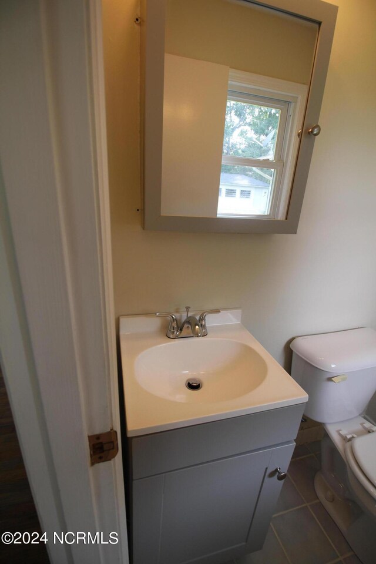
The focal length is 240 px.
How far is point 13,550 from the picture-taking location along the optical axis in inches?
41.2

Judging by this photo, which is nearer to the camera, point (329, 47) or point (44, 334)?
point (44, 334)

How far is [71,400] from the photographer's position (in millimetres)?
375

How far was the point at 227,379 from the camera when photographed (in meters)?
0.93

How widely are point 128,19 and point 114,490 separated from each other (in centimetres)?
120

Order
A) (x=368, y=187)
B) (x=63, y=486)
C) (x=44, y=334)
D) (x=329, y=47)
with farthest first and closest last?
(x=368, y=187)
(x=329, y=47)
(x=63, y=486)
(x=44, y=334)

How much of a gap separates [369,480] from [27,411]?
1167mm

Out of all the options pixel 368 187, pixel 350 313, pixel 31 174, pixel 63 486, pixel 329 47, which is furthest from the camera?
pixel 350 313

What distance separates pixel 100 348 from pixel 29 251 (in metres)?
0.17

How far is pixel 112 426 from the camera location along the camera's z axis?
17.0 inches

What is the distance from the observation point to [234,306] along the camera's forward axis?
3.65 ft

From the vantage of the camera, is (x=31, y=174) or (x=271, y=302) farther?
(x=271, y=302)

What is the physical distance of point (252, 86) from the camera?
0.82 metres

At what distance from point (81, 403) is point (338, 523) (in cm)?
155

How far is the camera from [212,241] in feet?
3.21

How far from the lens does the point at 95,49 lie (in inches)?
11.0

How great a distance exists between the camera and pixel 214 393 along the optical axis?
0.87 m

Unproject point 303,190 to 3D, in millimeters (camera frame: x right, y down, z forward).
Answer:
(432, -344, 913)

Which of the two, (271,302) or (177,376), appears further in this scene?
(271,302)

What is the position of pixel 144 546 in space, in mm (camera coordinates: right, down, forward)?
(-137, 842, 775)

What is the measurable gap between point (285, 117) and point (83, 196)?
2.89 ft

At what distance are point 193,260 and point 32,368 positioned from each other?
2.33 feet

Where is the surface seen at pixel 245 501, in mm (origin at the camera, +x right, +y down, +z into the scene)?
(201, 762, 847)
